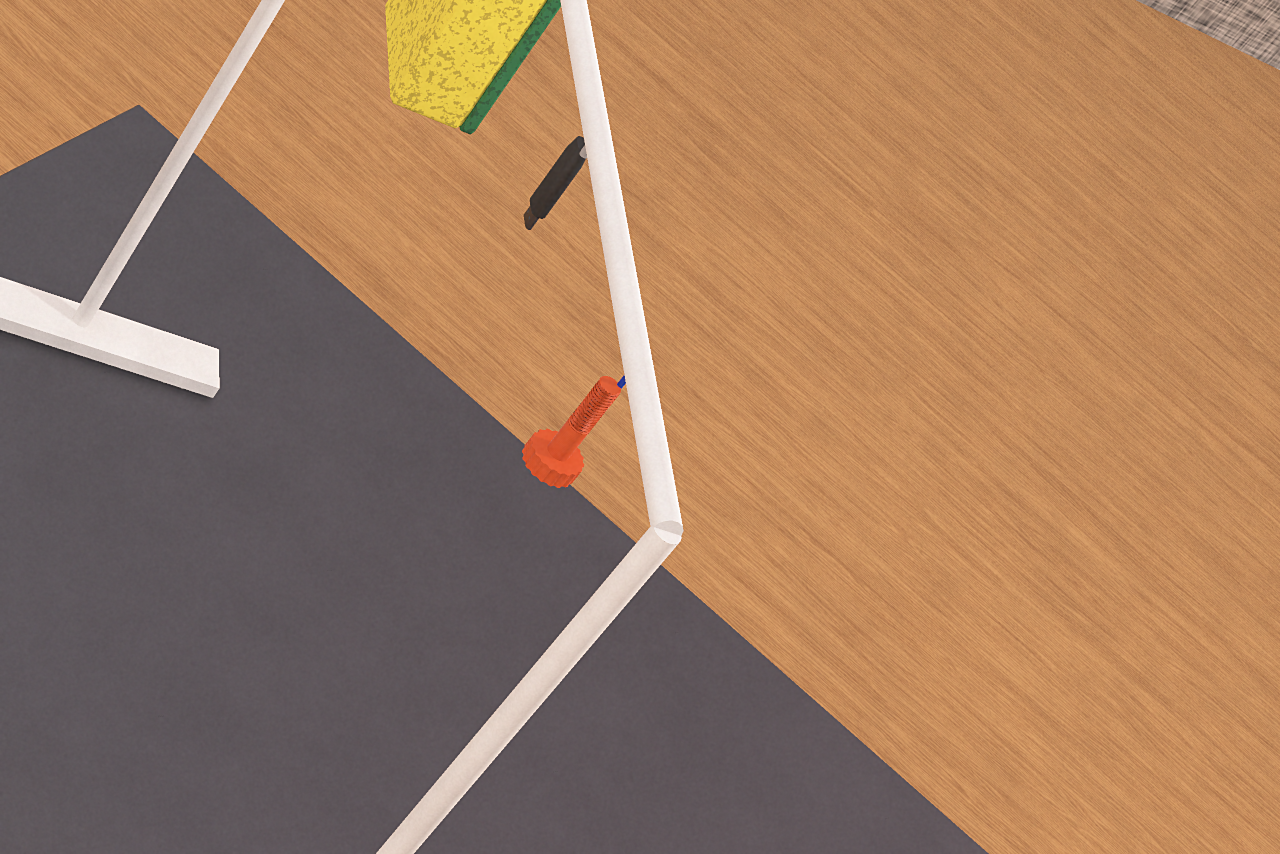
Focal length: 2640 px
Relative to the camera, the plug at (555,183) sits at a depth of 0.90 meters.
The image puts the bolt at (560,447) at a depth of 0.82 meters.
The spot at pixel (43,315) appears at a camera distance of 1.37 meters.
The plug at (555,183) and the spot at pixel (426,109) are 0.18 meters apart.
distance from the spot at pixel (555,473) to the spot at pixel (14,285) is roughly 0.64 meters
